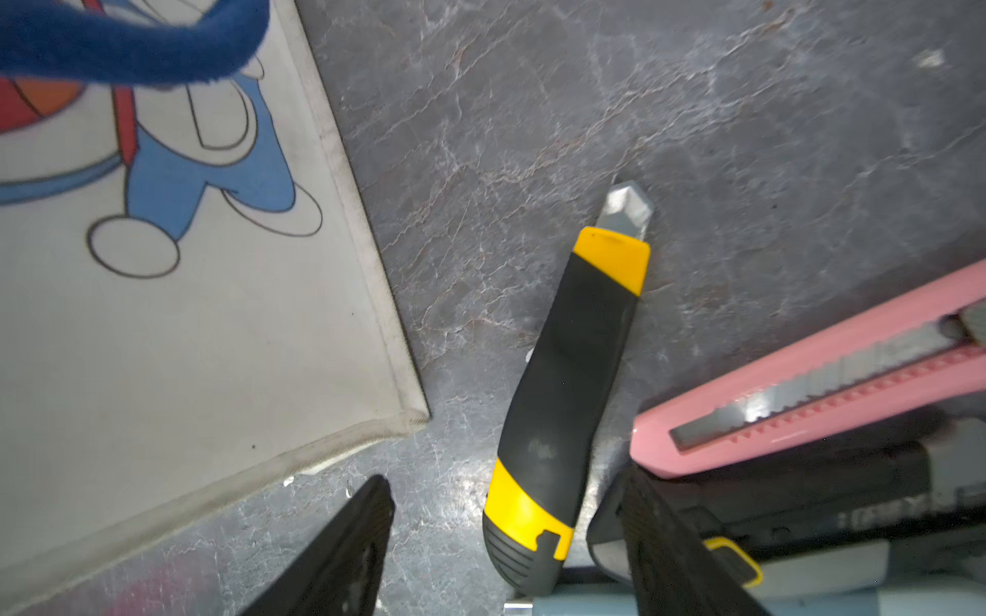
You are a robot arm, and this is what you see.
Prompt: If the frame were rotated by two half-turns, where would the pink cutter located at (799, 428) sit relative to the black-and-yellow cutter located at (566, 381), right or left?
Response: right

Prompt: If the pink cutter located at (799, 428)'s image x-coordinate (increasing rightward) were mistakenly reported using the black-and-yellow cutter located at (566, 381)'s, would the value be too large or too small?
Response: too small

